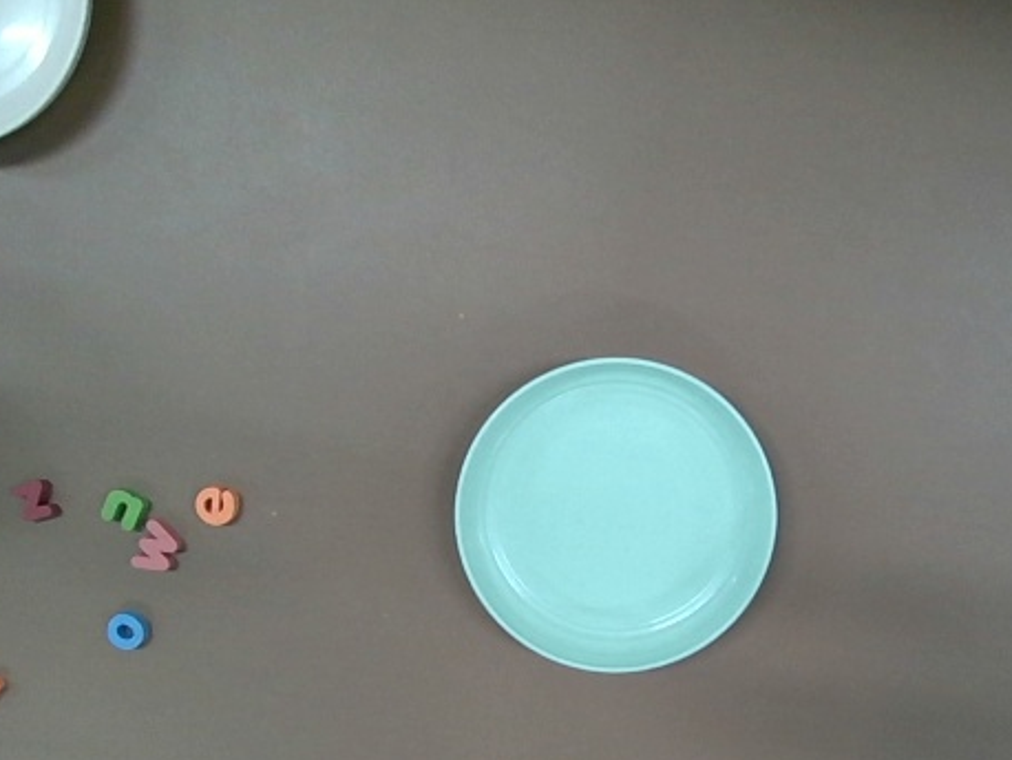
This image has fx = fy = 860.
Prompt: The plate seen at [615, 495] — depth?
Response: approximately 0.546 metres

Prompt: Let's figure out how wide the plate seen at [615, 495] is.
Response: approximately 0.200 metres

